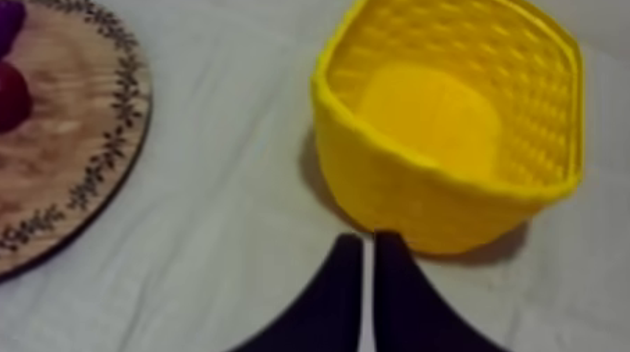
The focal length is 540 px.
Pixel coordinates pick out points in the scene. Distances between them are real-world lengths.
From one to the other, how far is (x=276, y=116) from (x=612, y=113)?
358mm

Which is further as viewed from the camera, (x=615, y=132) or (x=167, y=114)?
(x=615, y=132)

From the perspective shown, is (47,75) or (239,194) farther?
(47,75)

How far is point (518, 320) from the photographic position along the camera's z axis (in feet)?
1.18

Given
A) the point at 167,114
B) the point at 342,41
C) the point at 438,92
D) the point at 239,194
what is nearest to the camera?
the point at 342,41

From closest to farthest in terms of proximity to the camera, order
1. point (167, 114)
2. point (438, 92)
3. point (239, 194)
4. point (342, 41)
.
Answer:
point (342, 41) < point (239, 194) < point (167, 114) < point (438, 92)

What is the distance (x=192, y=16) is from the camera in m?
0.48

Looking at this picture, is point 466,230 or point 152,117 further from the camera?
point 152,117

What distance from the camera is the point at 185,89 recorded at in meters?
0.43

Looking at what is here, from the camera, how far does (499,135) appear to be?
454 mm

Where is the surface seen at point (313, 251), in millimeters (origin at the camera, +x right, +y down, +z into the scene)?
(-1, 52, 371)

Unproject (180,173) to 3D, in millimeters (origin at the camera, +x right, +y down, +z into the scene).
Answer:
(-99, -1, 387)

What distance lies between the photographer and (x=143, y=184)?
37.7 centimetres

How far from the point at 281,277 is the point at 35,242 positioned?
0.17 metres

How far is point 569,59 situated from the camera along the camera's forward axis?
39.7 cm

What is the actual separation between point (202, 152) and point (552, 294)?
0.29 metres

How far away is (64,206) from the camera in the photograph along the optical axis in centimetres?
34.4

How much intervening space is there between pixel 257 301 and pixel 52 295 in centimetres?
13.8

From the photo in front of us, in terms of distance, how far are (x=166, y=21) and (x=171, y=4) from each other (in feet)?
0.09

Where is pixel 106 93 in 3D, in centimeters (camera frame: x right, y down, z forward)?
(-16.8, -6.3, 40.7)

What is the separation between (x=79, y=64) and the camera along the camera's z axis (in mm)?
424

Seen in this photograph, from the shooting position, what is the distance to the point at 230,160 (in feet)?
1.32

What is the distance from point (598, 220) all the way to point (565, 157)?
0.421ft
